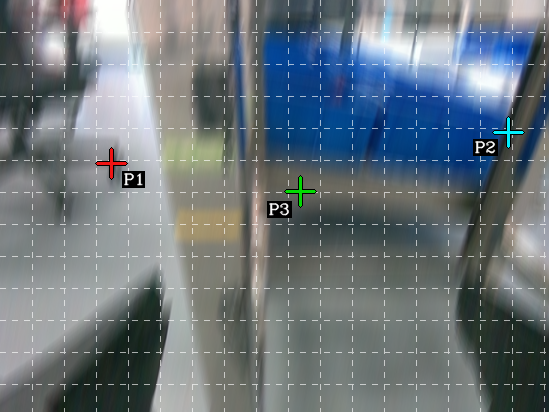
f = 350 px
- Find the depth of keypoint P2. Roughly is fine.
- 76 centimeters.
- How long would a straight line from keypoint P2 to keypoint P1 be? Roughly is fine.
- 150 centimeters.
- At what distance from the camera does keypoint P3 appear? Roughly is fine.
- 88 centimeters.
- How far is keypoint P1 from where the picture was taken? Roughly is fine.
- 155 centimeters.
